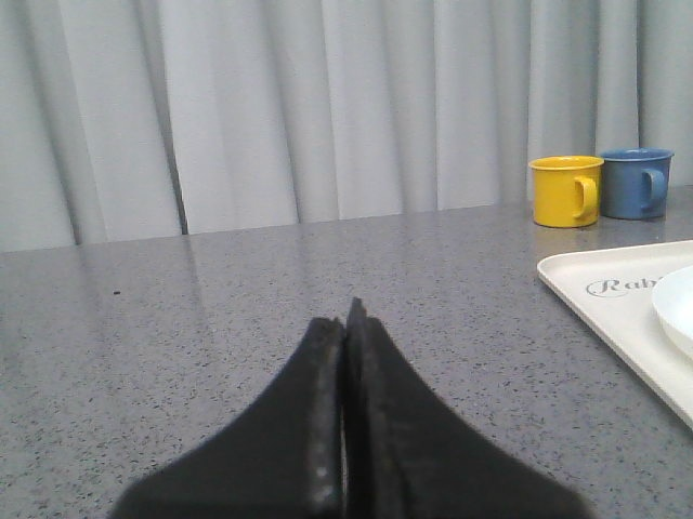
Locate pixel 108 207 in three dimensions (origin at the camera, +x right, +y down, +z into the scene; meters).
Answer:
(-0.316, -0.038, 0.706)

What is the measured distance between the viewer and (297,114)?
694 millimetres

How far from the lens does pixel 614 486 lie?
223mm

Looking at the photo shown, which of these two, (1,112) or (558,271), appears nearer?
(558,271)

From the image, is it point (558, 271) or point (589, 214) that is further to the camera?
point (589, 214)

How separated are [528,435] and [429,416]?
0.210 m

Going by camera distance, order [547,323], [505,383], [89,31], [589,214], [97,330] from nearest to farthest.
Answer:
[505,383] → [547,323] → [97,330] → [589,214] → [89,31]

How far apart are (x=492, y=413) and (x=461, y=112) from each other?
1.566ft

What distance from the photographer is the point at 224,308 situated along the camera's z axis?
0.459 m

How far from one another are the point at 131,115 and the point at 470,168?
44.1cm

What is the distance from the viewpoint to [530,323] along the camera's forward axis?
37.2 cm

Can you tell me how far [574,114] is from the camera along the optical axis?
68.7 centimetres

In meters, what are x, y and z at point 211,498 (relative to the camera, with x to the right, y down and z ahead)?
(-0.014, 0.027, 0.054)

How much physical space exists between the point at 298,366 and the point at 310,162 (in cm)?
63.0

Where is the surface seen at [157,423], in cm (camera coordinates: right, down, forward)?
(-10.8, 10.7, 30.4)

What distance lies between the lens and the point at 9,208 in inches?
27.45

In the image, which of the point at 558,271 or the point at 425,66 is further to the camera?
the point at 425,66

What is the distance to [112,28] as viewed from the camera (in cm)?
64.5

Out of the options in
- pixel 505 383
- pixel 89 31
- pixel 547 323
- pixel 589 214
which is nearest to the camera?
pixel 505 383

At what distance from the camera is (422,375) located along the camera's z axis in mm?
321

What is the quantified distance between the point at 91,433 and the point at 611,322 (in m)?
0.328

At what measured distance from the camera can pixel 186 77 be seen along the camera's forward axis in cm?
66.3

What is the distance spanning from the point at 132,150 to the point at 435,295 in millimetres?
459
